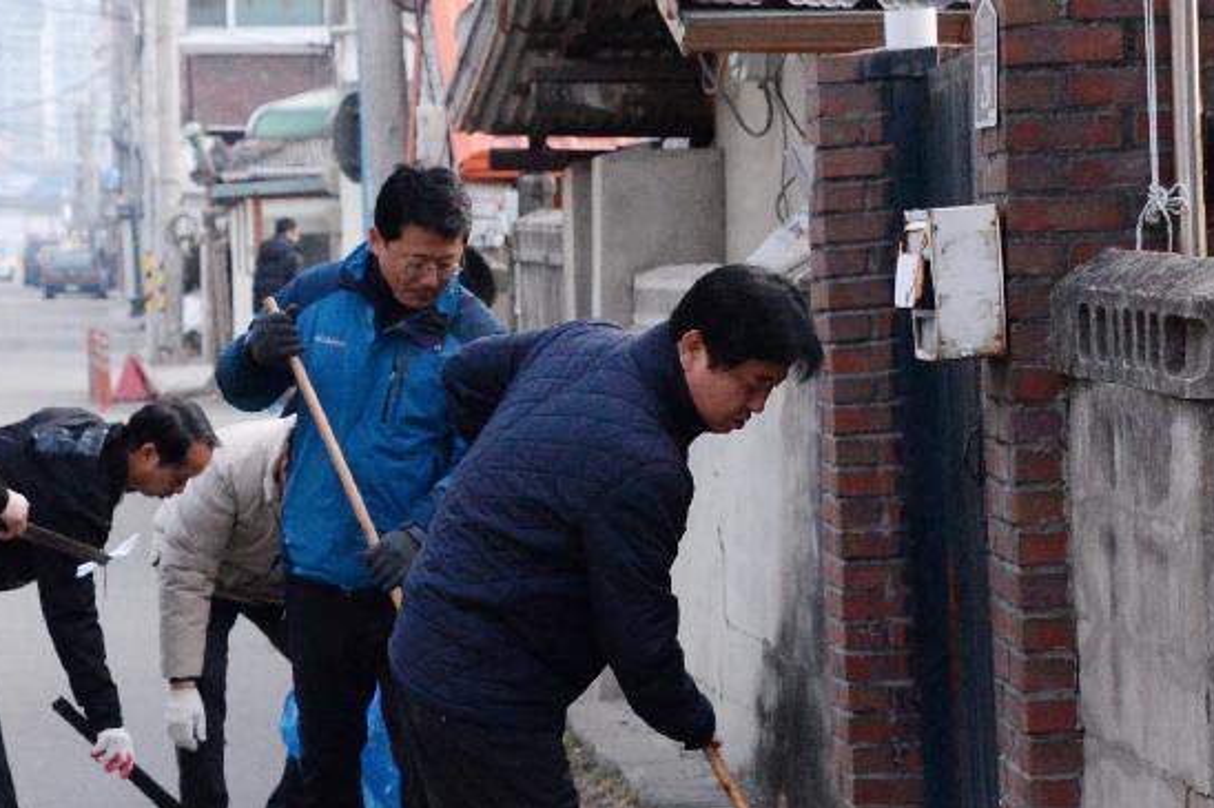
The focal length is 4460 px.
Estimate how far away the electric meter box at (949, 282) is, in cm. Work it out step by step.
Opposite edges: (949, 206), (949, 361)
Physical size ~ 31.4 cm
Size in pixels = 361 - 206 = 155 px
Depth = focal length * physical size / size in pixels = 4460 * 31.4 / 155 = 903.5 cm
